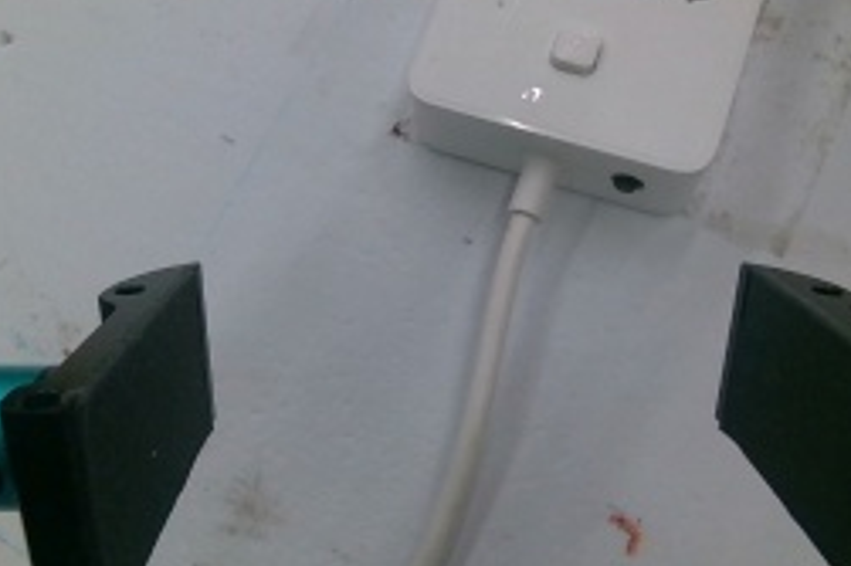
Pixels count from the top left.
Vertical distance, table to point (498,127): 2.7cm
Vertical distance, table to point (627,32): 2.9cm
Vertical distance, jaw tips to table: 9.5cm
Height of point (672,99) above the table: 2.9cm
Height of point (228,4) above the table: 0.0cm
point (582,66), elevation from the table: 3.2cm
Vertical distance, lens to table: 20.4cm
